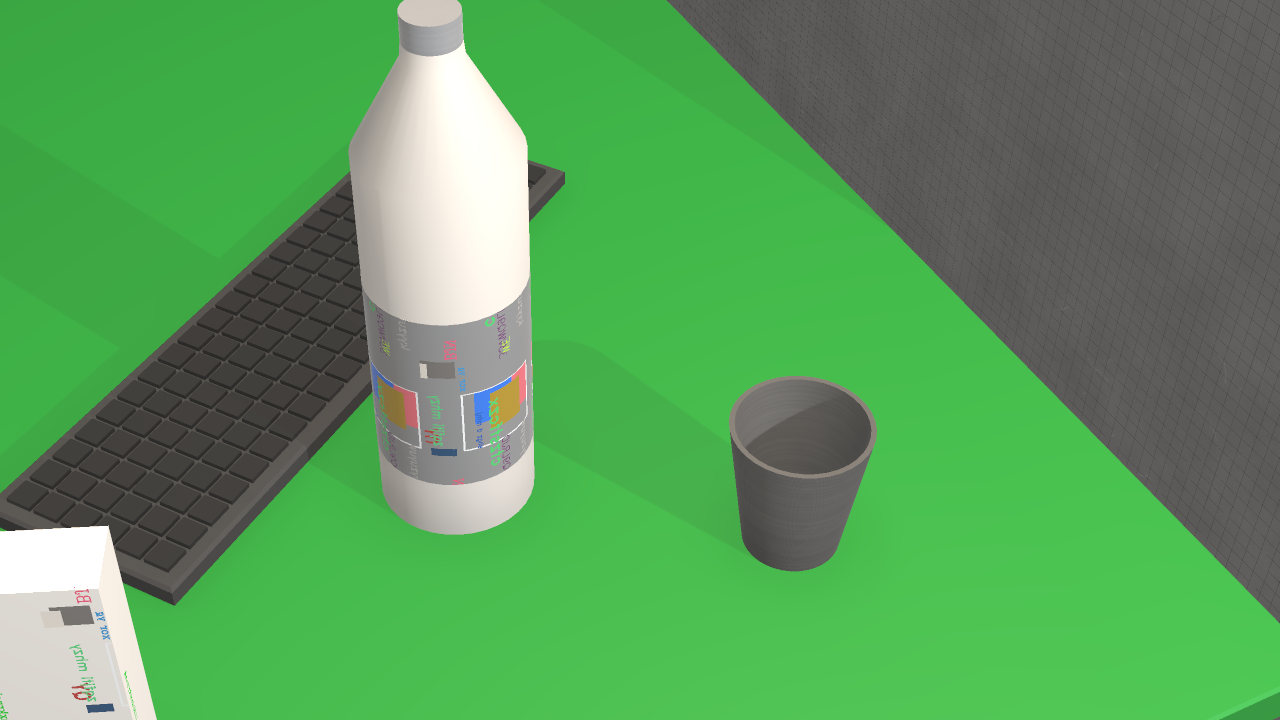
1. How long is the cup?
10.5 centimeters
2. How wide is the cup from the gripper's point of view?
7.1 centimeters
